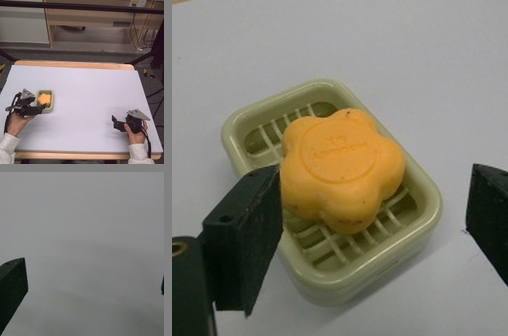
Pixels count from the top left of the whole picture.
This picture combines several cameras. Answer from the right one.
Input: How far should the jaws open to grab the orange flower-shaped soap at column 343, row 168? Measure in metres. Return JSON.
Output: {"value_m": 0.062}
Input: What depth does the camera see the orange flower-shaped soap at column 343, row 168 at? Measure in metres. Return JSON.
Output: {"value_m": 0.139}
Input: Calculate the distance from the orange flower-shaped soap at column 343, row 168 to the pale green slatted soap dish at column 382, row 258. Measure in metres. Return JSON.
Output: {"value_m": 0.045}
